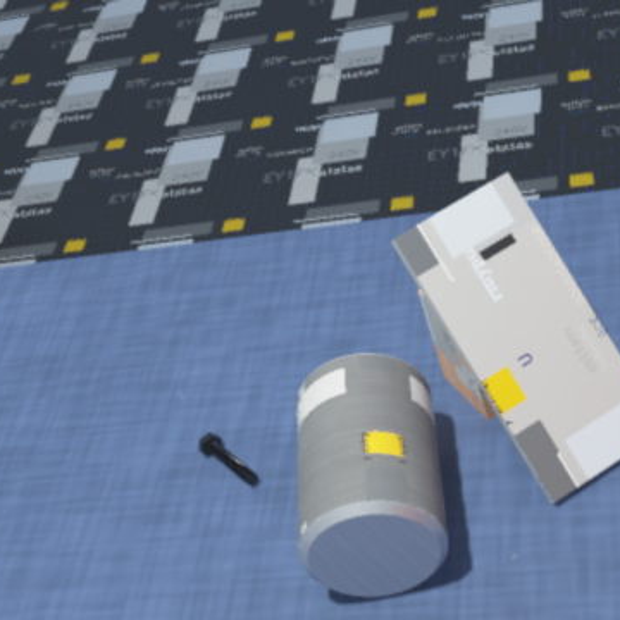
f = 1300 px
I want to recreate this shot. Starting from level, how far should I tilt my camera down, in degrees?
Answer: 40
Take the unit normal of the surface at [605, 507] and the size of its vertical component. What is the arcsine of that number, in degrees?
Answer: 90
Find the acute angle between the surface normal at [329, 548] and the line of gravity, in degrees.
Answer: 90
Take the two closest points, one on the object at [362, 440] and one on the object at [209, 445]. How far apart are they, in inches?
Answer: 1.6
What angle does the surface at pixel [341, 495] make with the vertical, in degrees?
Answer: 80
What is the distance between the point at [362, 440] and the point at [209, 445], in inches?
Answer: 5.8
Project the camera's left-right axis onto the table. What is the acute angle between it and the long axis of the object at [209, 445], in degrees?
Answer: 51
